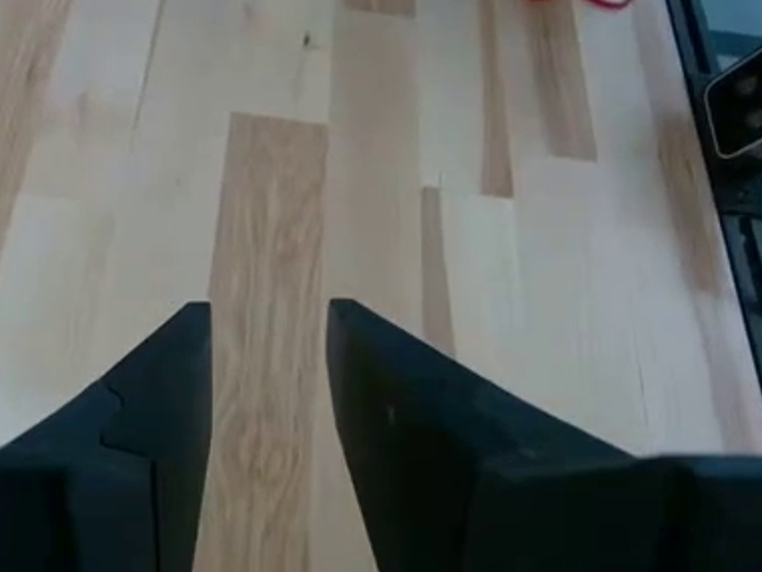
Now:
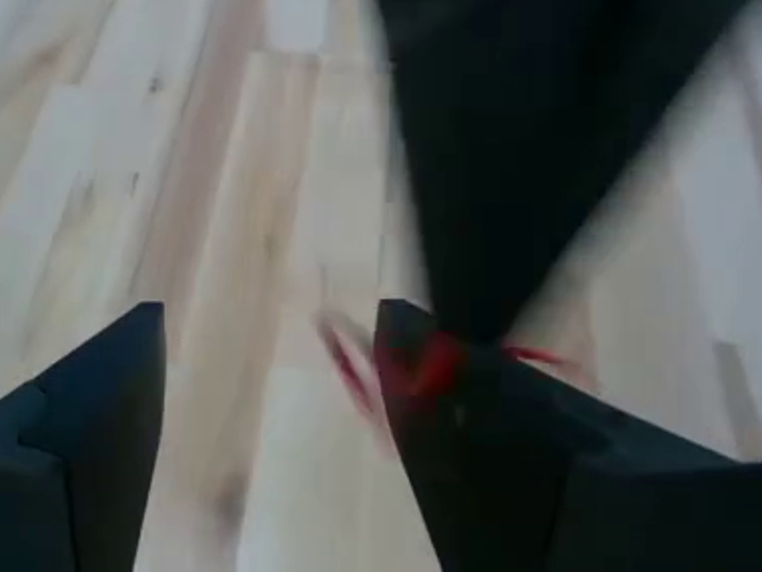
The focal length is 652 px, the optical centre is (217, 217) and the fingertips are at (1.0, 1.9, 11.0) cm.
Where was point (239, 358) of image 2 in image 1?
out of view
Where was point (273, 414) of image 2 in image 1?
[16, 242]
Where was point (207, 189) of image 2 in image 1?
out of view
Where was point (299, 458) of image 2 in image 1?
[39, 284]
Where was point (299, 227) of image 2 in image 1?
[61, 63]
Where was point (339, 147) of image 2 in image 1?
out of view
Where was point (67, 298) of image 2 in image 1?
out of view
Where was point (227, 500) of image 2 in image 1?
out of view
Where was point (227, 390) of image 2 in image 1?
out of view
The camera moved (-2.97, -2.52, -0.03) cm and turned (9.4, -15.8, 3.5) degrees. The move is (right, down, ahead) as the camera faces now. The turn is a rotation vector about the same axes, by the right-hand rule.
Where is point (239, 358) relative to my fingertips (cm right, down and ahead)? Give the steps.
In image 1: out of view, so can't triangulate
Estimated depth ~ 29.8 cm
Right of the camera = (x - centre x) * depth / focal length = (239 - 217) * 29.8 / 652 = 1.0 cm
Down from the camera = (y - centre y) * depth / focal length = (358 - 217) * 29.8 / 652 = 6.4 cm
Offset = (right, down, depth) - fingertips = (1.0, 6.4, 29.8) - (1.0, 1.9, 11.0) = (0.0, 4.5, 18.8) cm
Would closing now pinch that exact spot? no
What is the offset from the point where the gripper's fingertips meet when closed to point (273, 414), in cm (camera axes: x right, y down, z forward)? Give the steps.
In image 1: (16, 242)
Lens distortion: small
Without the rotation = (16, 242) rotated by (-9.4, 15.8, -3.5) degrees = (205, 354)
Shift in x = 205 - 273 = -68 px
Pixels from centre = 205 - 217 = -12 px
Depth = (focal length * move right - pixels from centre * move ahead) / shift = (652 * (-2.97) - (-12) * (-0.03)) / (-68) = (-1936.44 - 0.36) / (-68) = -1936.8 / (-68) = 28.5 cm
Right of the camera = (x - centre x) * depth / focal length = (273 - 217) * 28.5 / 652 = 2.4 cm
Down from the camera = (y - centre y) * depth / focal length = (414 - 217) * 28.5 / 652 = 8.6 cm
Offset = (right, down, depth) - fingertips = (2.4, 8.6, 28.5) - (1.0, 1.9, 11.0) = (1.4, 6.7, 17.5) cm
Would closing now pinch that exact spot? no
